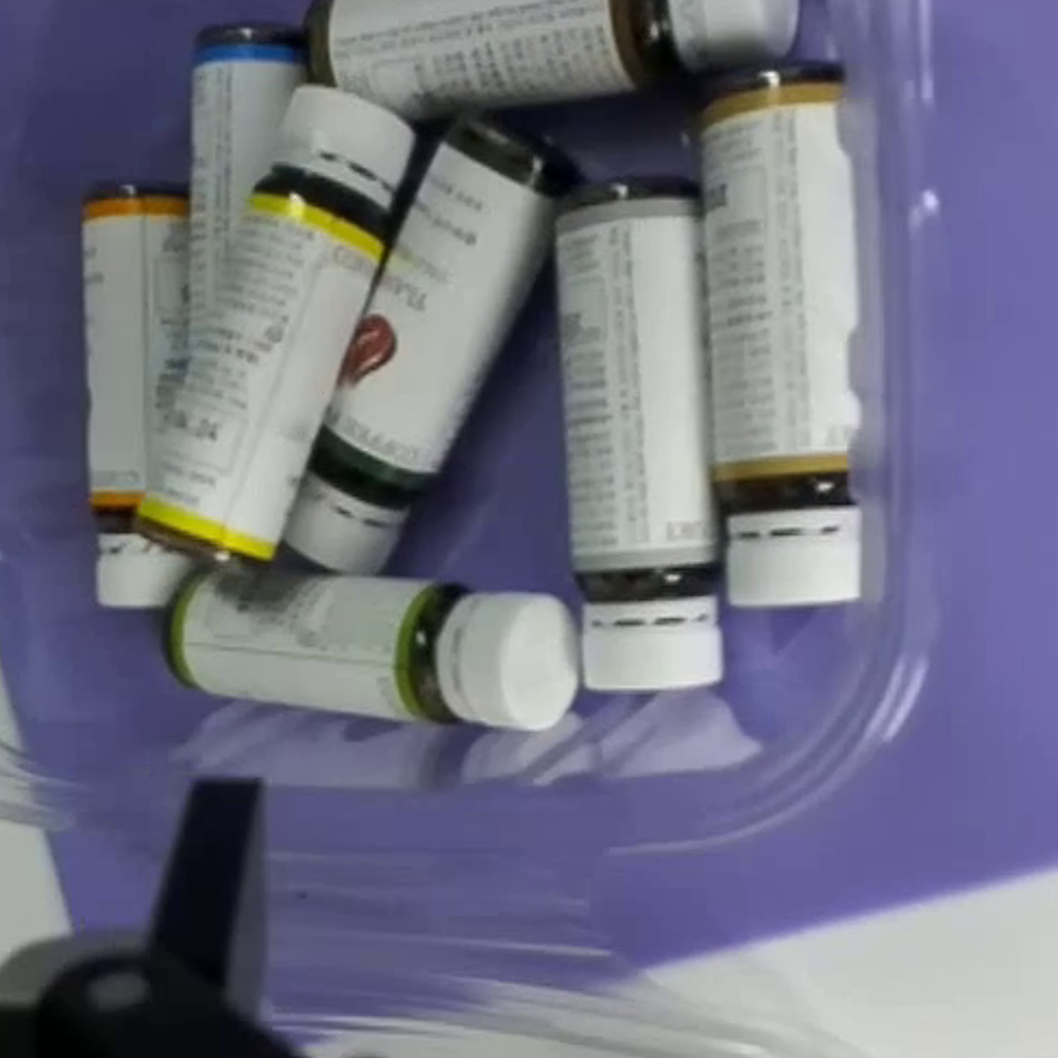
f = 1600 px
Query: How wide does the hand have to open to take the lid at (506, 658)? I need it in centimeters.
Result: It measures about 2.3 cm.
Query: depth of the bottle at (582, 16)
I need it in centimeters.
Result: Depth: 24.4 cm.
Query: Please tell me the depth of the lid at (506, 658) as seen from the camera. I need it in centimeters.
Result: Close to 24.8 cm.
